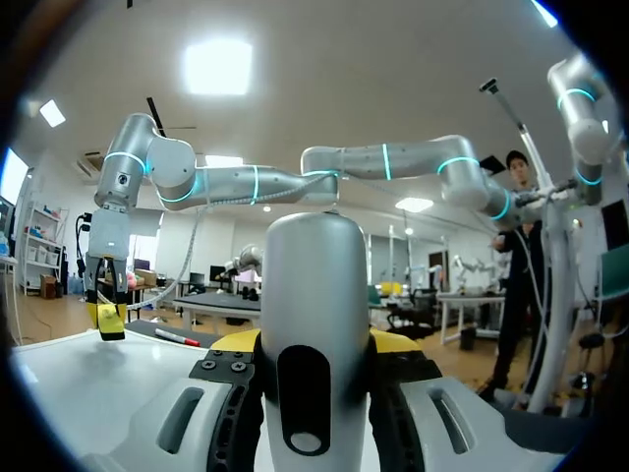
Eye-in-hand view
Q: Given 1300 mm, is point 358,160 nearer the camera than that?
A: Yes.
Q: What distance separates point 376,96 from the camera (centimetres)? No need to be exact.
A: 164 cm.
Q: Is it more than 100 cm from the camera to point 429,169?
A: No.
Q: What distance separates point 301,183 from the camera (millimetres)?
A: 511 mm.
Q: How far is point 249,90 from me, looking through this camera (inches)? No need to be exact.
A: 61 in.
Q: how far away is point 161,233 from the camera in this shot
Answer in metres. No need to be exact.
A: 3.92 m.
